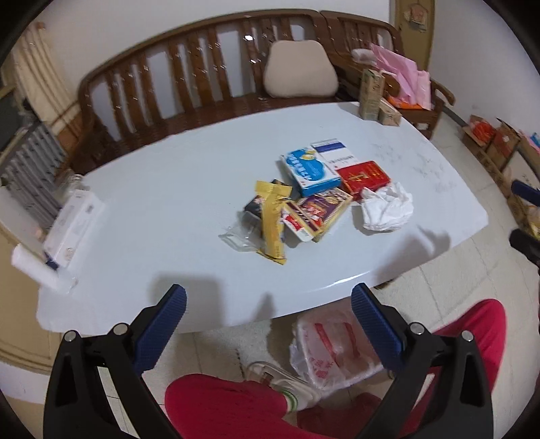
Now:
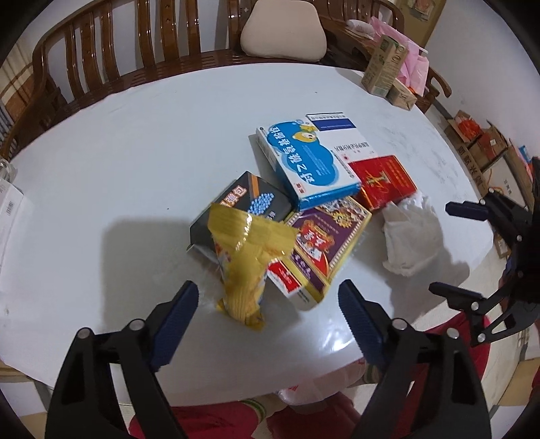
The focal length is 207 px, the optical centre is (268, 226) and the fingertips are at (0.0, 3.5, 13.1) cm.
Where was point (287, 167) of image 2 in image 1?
[297, 174]
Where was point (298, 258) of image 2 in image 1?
[302, 215]
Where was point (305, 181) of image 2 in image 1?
[306, 180]
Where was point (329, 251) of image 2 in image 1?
[323, 216]
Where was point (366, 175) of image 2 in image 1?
[349, 175]
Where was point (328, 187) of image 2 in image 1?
[319, 181]
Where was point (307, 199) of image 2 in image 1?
[307, 188]
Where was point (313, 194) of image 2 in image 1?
[310, 185]
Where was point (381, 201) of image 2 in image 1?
[359, 188]
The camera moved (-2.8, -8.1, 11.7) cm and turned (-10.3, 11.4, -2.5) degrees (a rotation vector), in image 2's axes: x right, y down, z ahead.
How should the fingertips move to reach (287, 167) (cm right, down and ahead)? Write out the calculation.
In image 1: (297, 174)
Lens distortion: small
Corrected for the turn = (297, 174) rotated by (10.3, -11.4, 2.5) degrees = (259, 133)
Parallax in y = 133 - 167 = -34 px
Pixels from centre = 133 - 226 = -93 px
Depth = (focal length × move down - pixels from centre × move ahead) / parallax = (207 × (-8.1) - (-93) × 11.7) / (-34) = (-1676.7 - (-1088.1)) / (-34) = -588.6 / (-34) = 17.3 cm
Right of the camera ≈ 1.7 cm
Down from the camera ≈ -5.1 cm
Offset = (right, down, depth) - fingertips = (1.7, -5.1, 17.3) - (0.0, 3.5, 13.1) = (1.7, -8.6, 4.2) cm
Would the fingertips close on that exact spot? no
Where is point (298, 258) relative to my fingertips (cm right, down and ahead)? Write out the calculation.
In image 1: (302, 215)
Lens distortion: small
Corrected for the turn = (302, 215) rotated by (10.3, -11.4, 2.5) degrees = (262, 178)
Parallax in y = 178 - 258 = -80 px
Pixels from centre = 178 - 226 = -48 px
Depth = (focal length × move down - pixels from centre × move ahead) / parallax = (207 × (-8.1) - (-48) × 11.7) / (-80) = (-1676.7 - (-561.6)) / (-80) = -1115.1 / (-80) = 13.9 cm
Right of the camera = (x - centre x) × depth / focal length = (298 - 268) × 13.9 / 207 = 2.0 cm
Down from the camera = (y - centre y) × depth / focal length = (258 - 226) × 13.9 / 207 = 2.1 cm
Offset = (right, down, depth) - fingertips = (2.0, 2.1, 13.9) - (0.0, 3.5, 13.1) = (2.0, -1.4, 0.8) cm
Would the fingertips close on that exact spot? maybe
